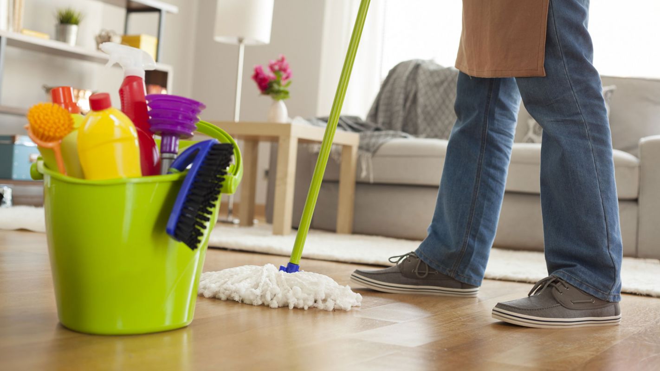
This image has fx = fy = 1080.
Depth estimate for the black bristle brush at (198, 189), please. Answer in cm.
172.6 cm
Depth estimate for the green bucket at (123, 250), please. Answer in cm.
173.3 cm
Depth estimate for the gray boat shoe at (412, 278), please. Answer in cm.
242.8 cm
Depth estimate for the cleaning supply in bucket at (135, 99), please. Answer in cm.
181.5 cm
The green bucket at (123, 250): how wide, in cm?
26.1 cm
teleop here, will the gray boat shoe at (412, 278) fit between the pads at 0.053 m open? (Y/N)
N
